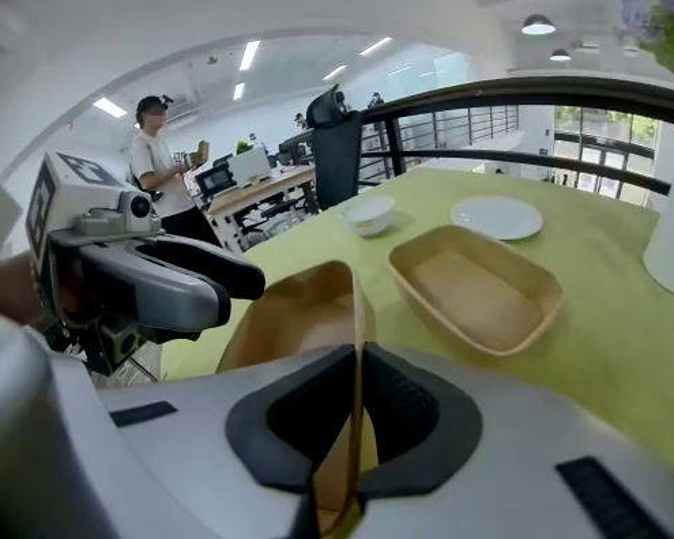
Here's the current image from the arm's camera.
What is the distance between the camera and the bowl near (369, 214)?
0.34 m
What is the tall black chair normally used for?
It is used for sitting on, usually at a desk.
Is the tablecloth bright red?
No, the table surface is yellow-green.
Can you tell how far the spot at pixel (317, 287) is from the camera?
0.18 m
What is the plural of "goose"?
Geese
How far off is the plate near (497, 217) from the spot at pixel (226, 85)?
5.64 m
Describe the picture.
A gripper holds the edge of a tan tray over a green table with another tray, a white bowl and a white plate, while a person stands in the office behind.
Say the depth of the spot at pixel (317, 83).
3.75 m
